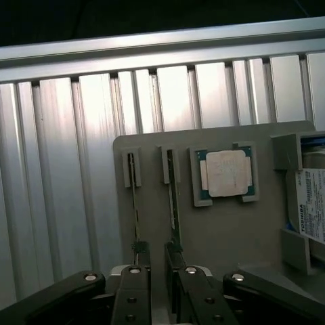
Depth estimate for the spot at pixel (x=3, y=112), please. Depth: 25.6 cm.
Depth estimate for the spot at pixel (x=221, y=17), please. Depth: 113.3 cm.
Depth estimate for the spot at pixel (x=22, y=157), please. Depth: 25.7 cm.
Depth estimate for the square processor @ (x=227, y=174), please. Depth: 25.9 cm.
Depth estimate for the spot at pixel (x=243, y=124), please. Depth: 28.3 cm.
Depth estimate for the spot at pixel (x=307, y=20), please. Depth: 29.4 cm.
